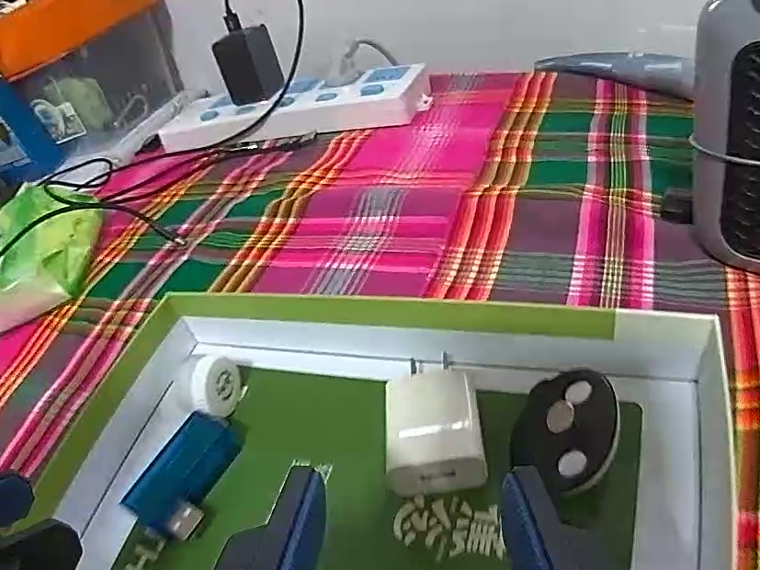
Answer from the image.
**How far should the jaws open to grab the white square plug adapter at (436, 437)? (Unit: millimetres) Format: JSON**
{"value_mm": 32}

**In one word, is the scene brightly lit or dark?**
Bright

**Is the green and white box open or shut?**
The box is open.

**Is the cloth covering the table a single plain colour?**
No, the cloth has a multicoloured plaid pattern.

